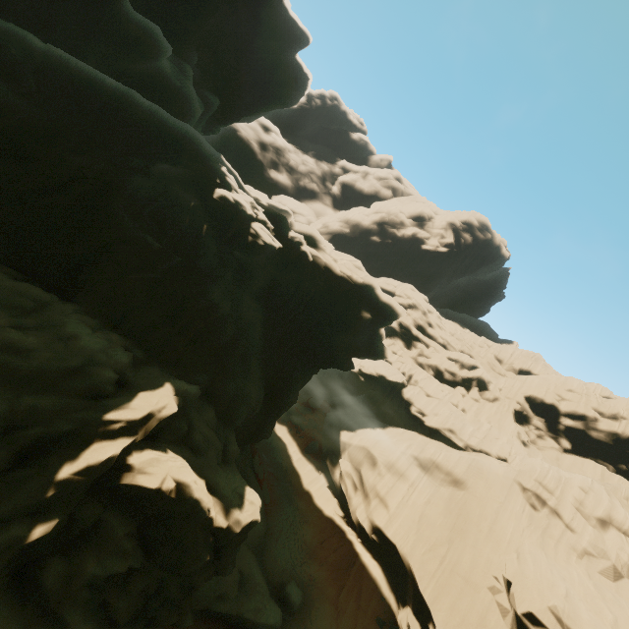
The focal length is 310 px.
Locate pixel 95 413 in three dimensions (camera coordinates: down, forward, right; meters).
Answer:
(2.99, 9.51, -6.61)

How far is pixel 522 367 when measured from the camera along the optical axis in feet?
159

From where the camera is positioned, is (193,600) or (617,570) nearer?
(193,600)

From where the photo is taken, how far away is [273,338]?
21.2 meters

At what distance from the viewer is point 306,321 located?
22359 millimetres

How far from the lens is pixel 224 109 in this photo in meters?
40.1

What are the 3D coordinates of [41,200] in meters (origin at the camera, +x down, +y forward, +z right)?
(-4.65, 12.88, -11.17)

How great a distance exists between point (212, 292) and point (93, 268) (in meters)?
5.02

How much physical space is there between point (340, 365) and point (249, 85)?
38079 millimetres

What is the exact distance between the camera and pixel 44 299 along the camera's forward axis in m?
11.7

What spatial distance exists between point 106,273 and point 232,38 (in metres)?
36.2

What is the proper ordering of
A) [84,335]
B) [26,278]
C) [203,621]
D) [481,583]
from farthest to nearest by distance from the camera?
[481,583] → [203,621] → [26,278] → [84,335]

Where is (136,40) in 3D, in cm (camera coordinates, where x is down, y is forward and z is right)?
(-1630, 1873, -1063)

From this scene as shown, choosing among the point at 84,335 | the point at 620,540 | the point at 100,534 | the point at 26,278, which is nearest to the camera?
the point at 100,534

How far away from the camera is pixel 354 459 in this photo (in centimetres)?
2989

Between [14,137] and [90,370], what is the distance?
9.69 metres

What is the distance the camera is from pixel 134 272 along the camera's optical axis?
1409 centimetres

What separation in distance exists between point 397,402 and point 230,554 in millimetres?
29394

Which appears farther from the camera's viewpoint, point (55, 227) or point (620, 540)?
point (620, 540)

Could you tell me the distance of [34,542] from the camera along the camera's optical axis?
7.65 meters

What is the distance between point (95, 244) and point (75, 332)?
16.4 ft

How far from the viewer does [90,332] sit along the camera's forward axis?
11.5 meters

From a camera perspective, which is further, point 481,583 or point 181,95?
point 181,95
